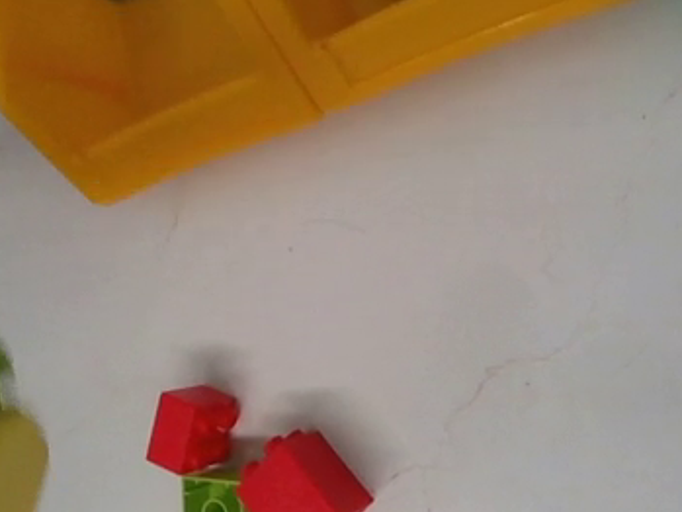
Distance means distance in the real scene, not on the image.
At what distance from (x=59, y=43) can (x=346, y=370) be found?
0.193 meters

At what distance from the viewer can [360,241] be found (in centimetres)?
32.2

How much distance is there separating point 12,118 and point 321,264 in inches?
5.58

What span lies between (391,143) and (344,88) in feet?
0.128

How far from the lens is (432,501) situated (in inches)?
11.90

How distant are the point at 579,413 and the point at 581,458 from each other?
16 millimetres

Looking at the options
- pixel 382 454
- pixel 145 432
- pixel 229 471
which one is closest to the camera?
pixel 382 454

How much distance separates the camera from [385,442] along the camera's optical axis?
312mm

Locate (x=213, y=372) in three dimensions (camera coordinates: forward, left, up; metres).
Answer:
(0.350, 0.059, -0.054)

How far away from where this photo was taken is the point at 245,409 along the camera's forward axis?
34.2 cm

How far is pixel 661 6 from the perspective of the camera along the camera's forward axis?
276mm

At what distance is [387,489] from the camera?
311mm

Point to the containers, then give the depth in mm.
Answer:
(143,157), 327 mm

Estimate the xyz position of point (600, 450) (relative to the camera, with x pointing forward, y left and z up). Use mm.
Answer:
(277, -94, -70)

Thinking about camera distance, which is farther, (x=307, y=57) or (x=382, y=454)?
(x=382, y=454)

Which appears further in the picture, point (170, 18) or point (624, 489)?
point (170, 18)

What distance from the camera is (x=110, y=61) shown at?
370 mm

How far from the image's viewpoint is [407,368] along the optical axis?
0.310 meters
